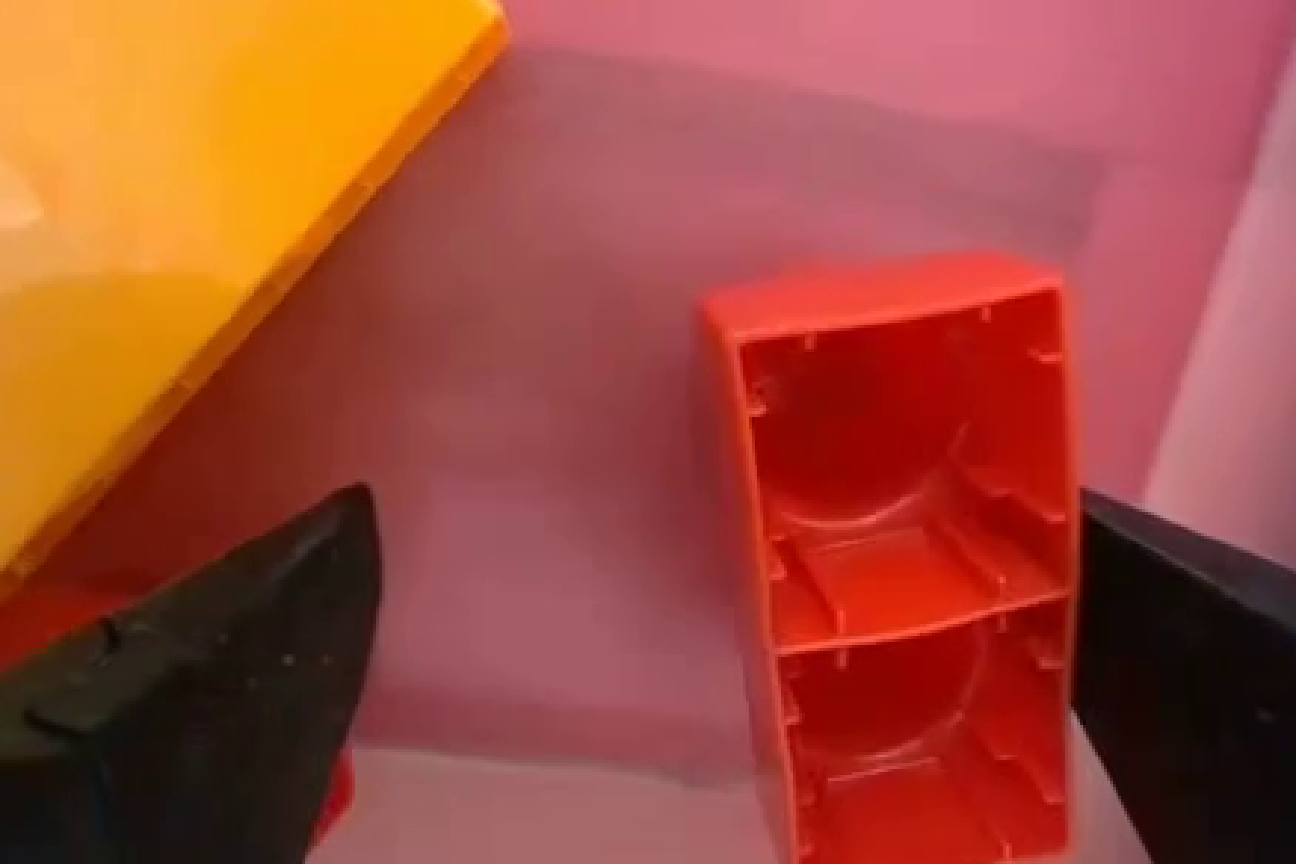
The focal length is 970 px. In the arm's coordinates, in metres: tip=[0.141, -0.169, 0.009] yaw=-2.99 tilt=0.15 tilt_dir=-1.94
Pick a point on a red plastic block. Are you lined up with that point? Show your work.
Red plastic block: pixel (892, 365)
Going straight down, the gripper lands at: (727, 541)
Gap right in the image ~ 0.018 m
Gap up in the image ~ 0.019 m
Image right, in the arm's axes = (cos(yaw), sin(yaw)) = (cos(-2.99), sin(-2.99)) = (-0.989, -0.151)
Image up, in the arm's axes = (-sin(yaw), cos(yaw)) = (0.151, -0.989)
Move = gap right * image right + gap up * image up = 0.018 * (-0.989, -0.151) + 0.019 * (0.151, -0.989) = (-0.015, -0.022) m
Target = tip + move = (0.141, -0.169) + (-0.015, -0.022) = (0.126, -0.191) m
Distance to move = sqrt((-0.015)**2 + (-0.022)**2) = 0.027 m
Lined up (within 0.02 m)? 0.027 >= 0.02, so no
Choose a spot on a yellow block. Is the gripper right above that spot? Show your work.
Yellow block: pixel (149, 45)
Going straight down, the gripper lands at: (727, 541)
Gap right in the image ~ -0.051 m
Gap up in the image ~ 0.051 m
Image right, in the arm's axes = (cos(yaw), sin(yaw)) = (cos(-2.99), sin(-2.99)) = (-0.989, -0.151)
Image up, in the arm's axes = (-sin(yaw), cos(yaw)) = (0.151, -0.989)
Move = gap right * image right + gap up * image up = -0.051 * (-0.989, -0.151) + 0.051 * (0.151, -0.989) = (0.058, -0.043) m
Target = tip + move = (0.141, -0.169) + (0.058, -0.043) = (0.199, -0.212) m
Distance to move = sqrt(0.058**2 + (-0.043)**2) = 0.072 m
Lined up (within 0.02 m)? 0.072 >= 0.02, so no
